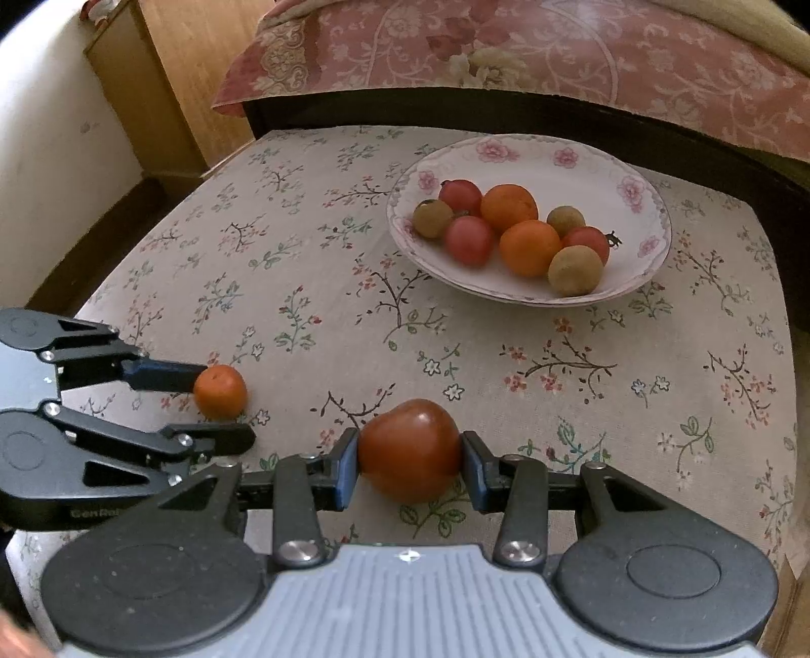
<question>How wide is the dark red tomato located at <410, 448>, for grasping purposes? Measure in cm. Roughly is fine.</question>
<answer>Roughly 4cm.</answer>
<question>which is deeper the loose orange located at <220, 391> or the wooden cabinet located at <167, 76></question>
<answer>The wooden cabinet.</answer>
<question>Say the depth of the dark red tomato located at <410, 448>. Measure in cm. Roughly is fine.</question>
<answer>Roughly 13cm.</answer>
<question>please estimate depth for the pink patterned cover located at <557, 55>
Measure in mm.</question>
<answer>Roughly 230mm.</answer>
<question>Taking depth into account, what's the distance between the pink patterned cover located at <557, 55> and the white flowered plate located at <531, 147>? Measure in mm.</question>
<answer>Roughly 98mm.</answer>
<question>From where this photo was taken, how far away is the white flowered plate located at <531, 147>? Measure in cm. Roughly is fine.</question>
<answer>Roughly 26cm.</answer>
